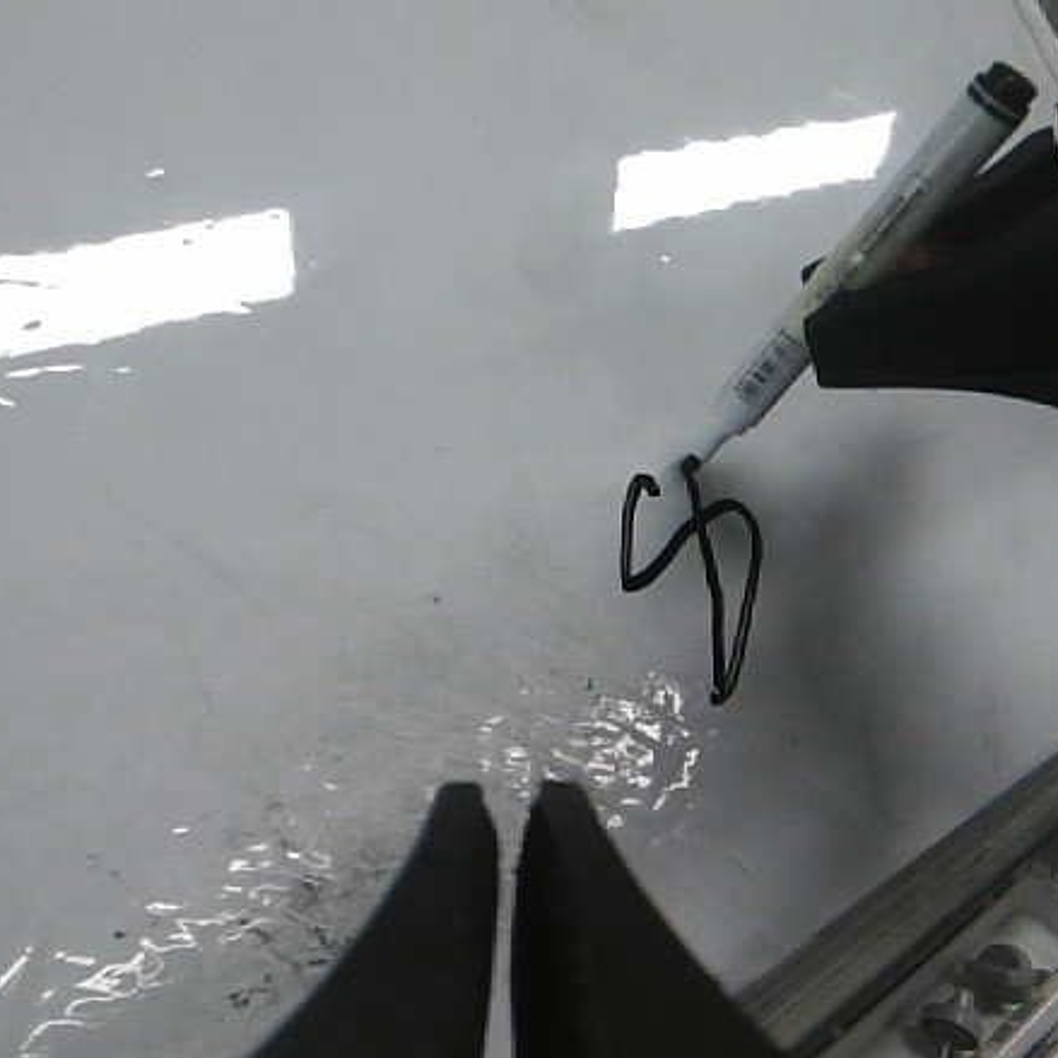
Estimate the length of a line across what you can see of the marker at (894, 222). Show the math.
Actual span: about 14.0 cm
Opposite edges: (699, 457), (1020, 72)
Span in the image = sqrt((1020 - 699)^2 + (457 - 72)^2) = 501 px
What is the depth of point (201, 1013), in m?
0.241
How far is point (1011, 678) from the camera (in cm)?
42.1
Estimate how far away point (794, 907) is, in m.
0.332
